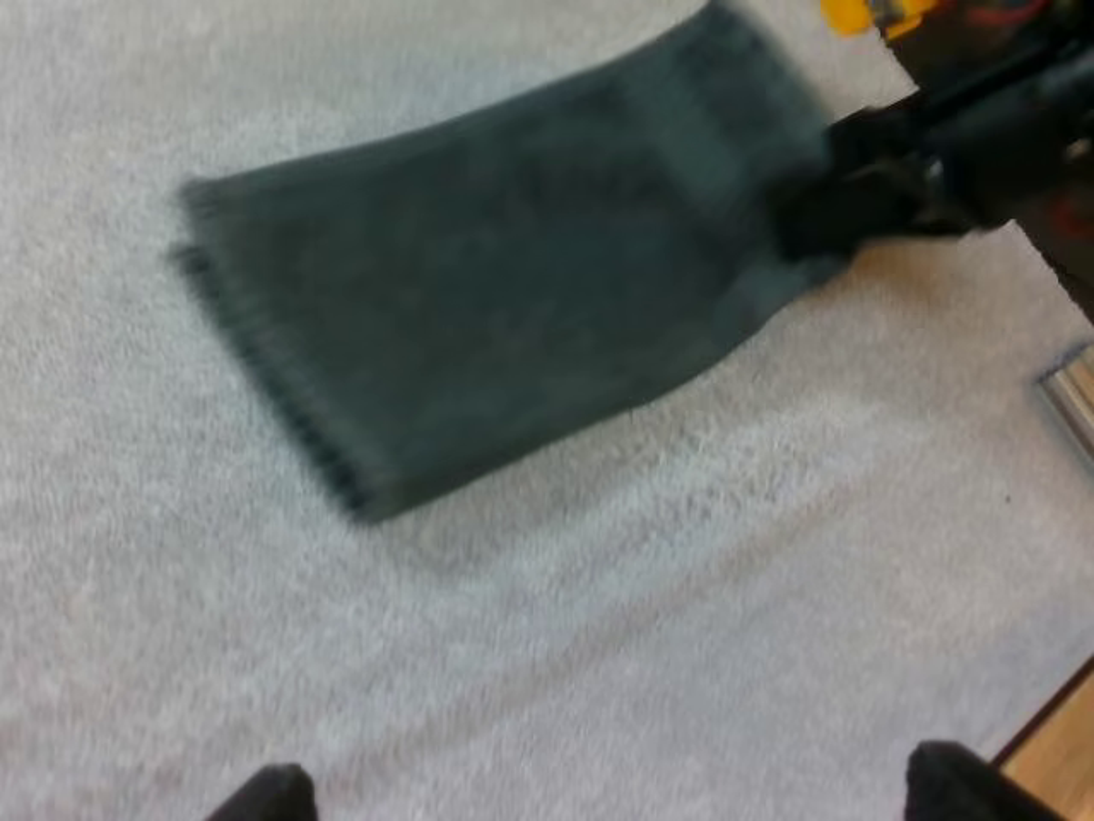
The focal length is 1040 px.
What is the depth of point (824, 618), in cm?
43.4
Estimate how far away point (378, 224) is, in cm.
39.9
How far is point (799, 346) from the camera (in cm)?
48.6
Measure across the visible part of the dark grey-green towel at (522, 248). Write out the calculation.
True span ≈ 14.1 cm
Opposite edges: (476, 114), (584, 426)
Span in the image = √((584 - 476)² + (426 - 114)²) = 330 px
